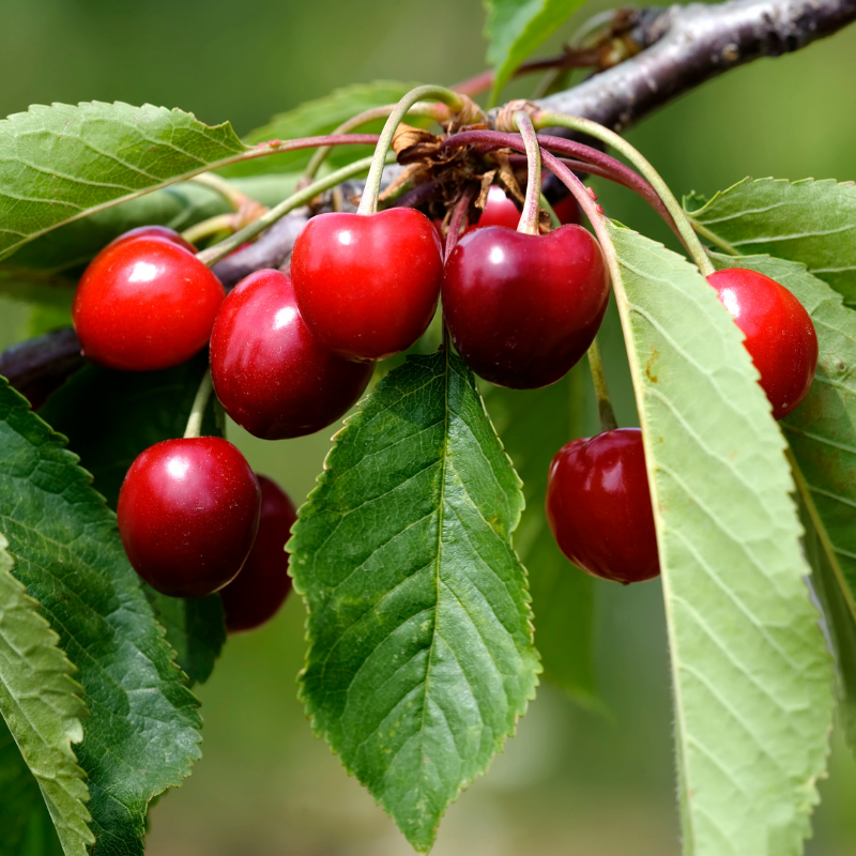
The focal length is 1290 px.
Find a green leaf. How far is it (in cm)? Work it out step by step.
Position in the image: (416, 595)
Opposite edges: (416, 360), (416, 847)
Size in the image = 847 - 360 = 487 px
Actual size ≈ 6.3 cm
Depth = focal length · actual size / size in the image = 1290 · 6.3 / 487 = 16.7 cm
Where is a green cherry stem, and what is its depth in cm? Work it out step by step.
Position in the image: (281, 211)
Opposite edges: (200, 260), (373, 157)
Size in the image = √((373 - 200)² + (260 - 157)²) = 201 px
Actual size ≈ 2.9 cm
Depth = focal length · actual size / size in the image = 1290 · 2.9 / 201 = 18.6 cm
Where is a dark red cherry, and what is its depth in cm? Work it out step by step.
Position in the image: (277, 363)
Opposite edges: (230, 292), (324, 427)
Size in the image = √((324 - 230)² + (427 - 292)²) = 165 px
Actual size ≈ 2.1 cm
Depth = focal length · actual size / size in the image = 1290 · 2.1 / 165 = 16.4 cm
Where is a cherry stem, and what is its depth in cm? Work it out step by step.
Position in the image: (584, 156)
Opposite edges: (454, 135), (683, 238)
Size in the image = √((683 - 454)² + (238 - 135)²) = 251 px
Actual size ≈ 3.4 cm
Depth = focal length · actual size / size in the image = 1290 · 3.4 / 251 = 17.5 cm
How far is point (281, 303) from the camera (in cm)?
16.4
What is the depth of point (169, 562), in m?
0.17
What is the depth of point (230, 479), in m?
0.17
